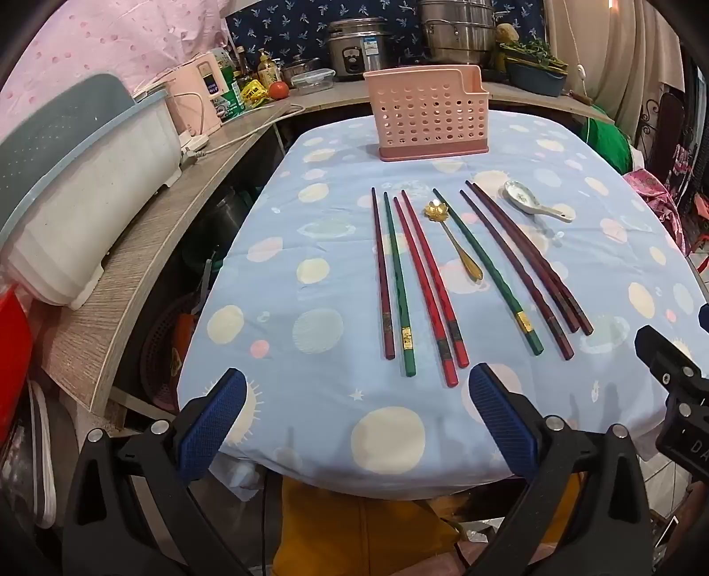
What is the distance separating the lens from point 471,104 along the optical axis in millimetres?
316

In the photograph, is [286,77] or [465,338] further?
[286,77]

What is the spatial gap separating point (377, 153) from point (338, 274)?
0.273 meters

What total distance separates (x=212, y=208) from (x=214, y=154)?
0.155 meters

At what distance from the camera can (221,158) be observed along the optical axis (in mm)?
411

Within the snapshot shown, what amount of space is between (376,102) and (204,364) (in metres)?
0.401

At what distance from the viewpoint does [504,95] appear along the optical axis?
1.756 ft

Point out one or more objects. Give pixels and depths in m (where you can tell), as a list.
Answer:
- gold flower spoon [451, 241]: 0.271 m
- rice cooker [354, 46]
- empty-looking pink utensil holder [427, 115]: 0.336 m
- tomato [278, 90]: 0.770 m
- ceramic soup spoon [529, 204]: 0.281 m
- blue planet-print tablecloth [309, 275]: 0.280 m

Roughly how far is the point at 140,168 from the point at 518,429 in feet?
1.678

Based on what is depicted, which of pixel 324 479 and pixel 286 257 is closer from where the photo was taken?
pixel 324 479

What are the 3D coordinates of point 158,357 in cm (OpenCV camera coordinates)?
(-45.1, 16.0, 49.1)

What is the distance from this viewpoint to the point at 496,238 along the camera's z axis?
0.261 meters

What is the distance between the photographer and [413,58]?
916 millimetres

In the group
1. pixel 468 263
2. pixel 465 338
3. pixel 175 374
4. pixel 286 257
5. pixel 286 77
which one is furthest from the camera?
pixel 286 77

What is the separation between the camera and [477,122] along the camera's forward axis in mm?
340

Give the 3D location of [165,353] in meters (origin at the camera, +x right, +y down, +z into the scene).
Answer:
(-0.439, 0.153, 0.505)

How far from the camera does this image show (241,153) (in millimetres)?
429

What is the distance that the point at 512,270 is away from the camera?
23.4cm
